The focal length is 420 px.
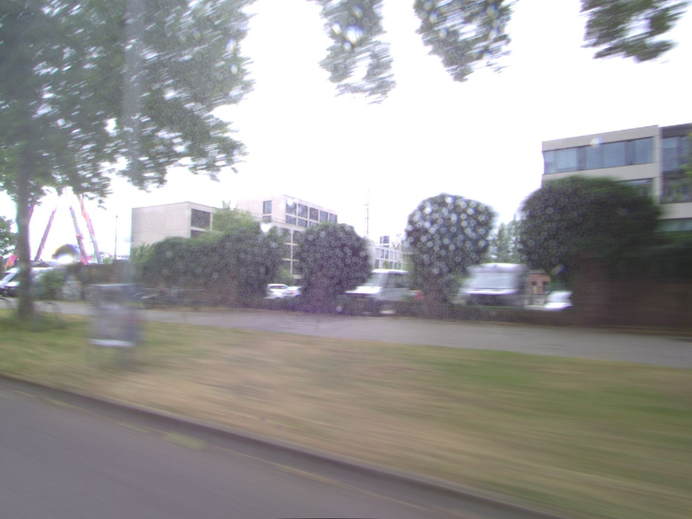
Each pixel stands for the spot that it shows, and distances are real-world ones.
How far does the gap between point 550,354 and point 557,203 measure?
723 cm

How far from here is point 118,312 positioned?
596cm

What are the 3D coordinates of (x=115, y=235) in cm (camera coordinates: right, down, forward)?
(-2479, -253, 4453)

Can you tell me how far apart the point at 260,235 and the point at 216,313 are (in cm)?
422

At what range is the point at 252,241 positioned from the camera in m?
19.0

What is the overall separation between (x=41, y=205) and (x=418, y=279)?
26645 mm

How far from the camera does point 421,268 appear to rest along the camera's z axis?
51.2 ft

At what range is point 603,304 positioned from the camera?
1270 cm

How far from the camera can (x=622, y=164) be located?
5007 centimetres

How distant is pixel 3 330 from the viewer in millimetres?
10384

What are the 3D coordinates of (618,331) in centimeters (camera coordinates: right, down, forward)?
(766, 194, 1233)

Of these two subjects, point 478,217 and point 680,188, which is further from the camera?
point 680,188

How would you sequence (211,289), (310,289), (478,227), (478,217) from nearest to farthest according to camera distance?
(478,217)
(478,227)
(310,289)
(211,289)

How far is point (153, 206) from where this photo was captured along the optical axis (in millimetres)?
71652

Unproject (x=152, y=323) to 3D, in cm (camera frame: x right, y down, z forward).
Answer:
(-571, 183, 1222)

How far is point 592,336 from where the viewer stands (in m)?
11.1

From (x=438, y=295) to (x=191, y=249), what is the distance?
504 inches

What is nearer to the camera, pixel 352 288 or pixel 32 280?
pixel 32 280

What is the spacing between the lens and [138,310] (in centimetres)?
644

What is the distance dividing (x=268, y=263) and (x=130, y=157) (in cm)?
1305

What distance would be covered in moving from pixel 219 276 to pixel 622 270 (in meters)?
16.0

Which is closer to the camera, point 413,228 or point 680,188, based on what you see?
point 413,228

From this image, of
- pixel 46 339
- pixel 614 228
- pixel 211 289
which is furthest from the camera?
pixel 211 289
